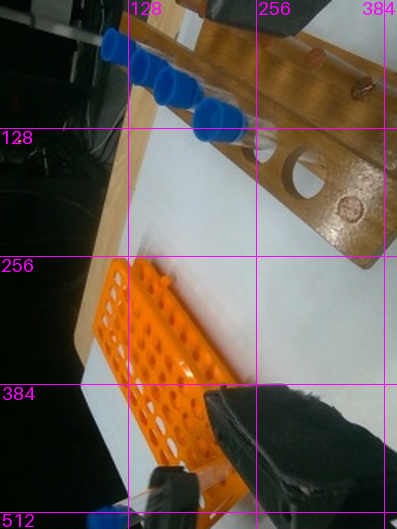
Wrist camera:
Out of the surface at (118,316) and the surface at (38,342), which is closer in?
surface at (118,316)
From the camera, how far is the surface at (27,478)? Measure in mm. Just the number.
1030
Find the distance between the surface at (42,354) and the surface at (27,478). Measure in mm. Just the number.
508
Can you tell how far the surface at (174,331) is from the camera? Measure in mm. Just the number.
354
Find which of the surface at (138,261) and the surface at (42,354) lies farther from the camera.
surface at (42,354)
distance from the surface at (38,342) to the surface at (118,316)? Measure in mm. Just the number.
1277
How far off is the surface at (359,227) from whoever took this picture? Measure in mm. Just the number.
137
